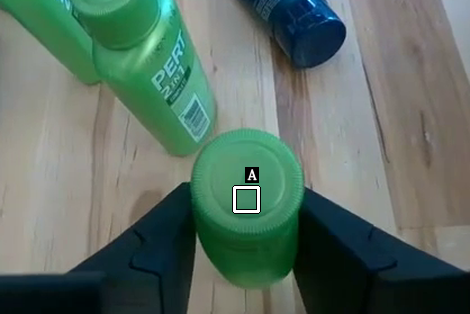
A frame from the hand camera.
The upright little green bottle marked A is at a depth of eight centimetres.
